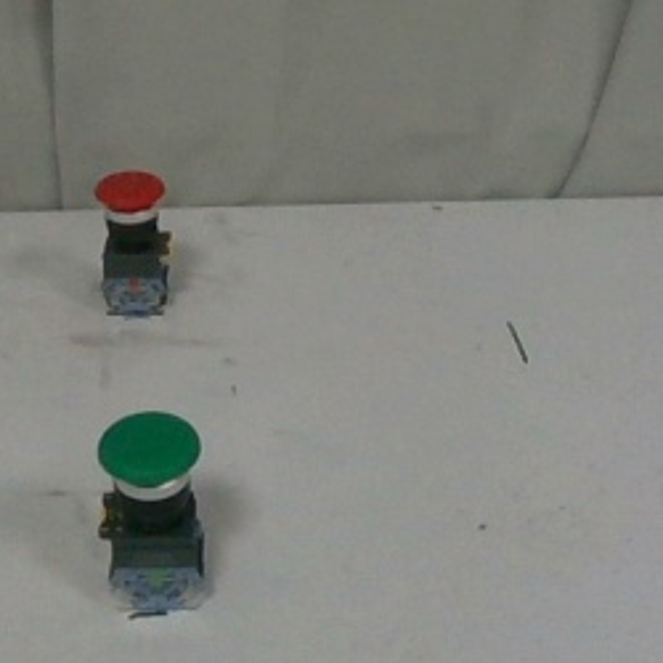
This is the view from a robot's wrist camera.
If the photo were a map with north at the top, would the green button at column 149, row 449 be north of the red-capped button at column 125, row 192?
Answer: no
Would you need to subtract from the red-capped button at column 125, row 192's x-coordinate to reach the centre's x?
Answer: no
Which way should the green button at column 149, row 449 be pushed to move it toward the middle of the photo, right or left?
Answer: right
